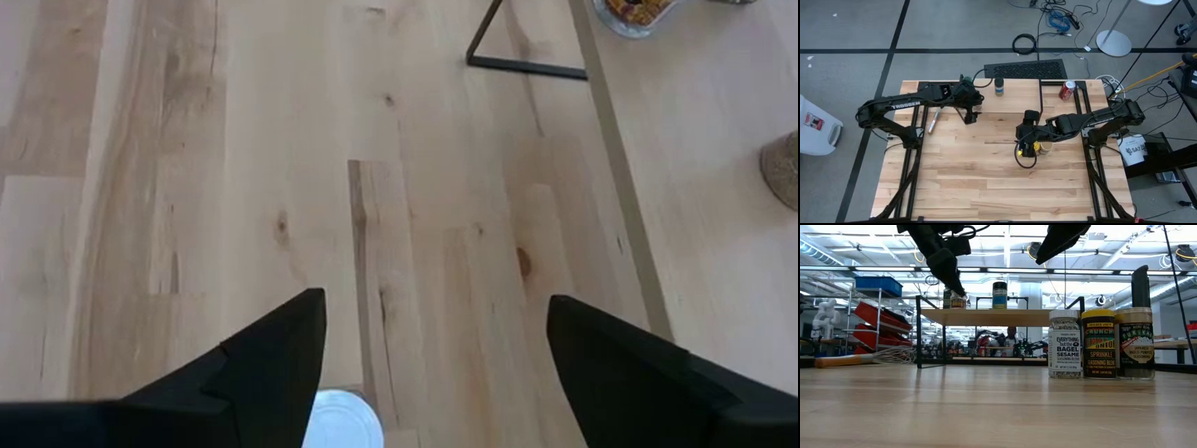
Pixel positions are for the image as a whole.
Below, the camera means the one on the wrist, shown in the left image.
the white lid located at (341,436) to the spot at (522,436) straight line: 18cm.
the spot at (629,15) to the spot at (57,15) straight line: 39cm.
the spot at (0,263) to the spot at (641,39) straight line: 40cm.
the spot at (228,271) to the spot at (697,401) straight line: 28cm.
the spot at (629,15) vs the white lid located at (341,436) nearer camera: The white lid located at (341,436).
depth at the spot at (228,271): 30cm.
